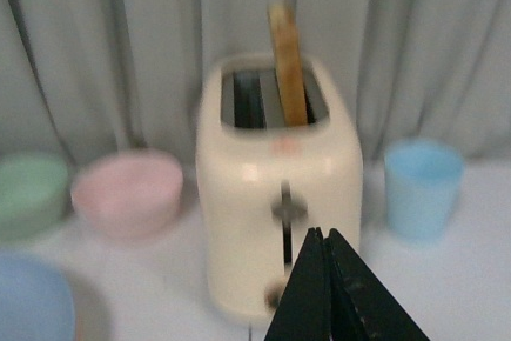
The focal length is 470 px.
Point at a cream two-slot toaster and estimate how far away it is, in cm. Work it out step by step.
Position in the image: (274, 180)
Edge pixels: (199, 189), (361, 189)
Apparent span = 361 − 199 = 162 px
True span ≈ 12.2 cm
Depth = focal length × true span ÷ apparent span = 470 × 12.2 ÷ 162 = 35.4 cm
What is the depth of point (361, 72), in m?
0.519
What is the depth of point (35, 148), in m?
0.578
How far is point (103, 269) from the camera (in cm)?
46.5
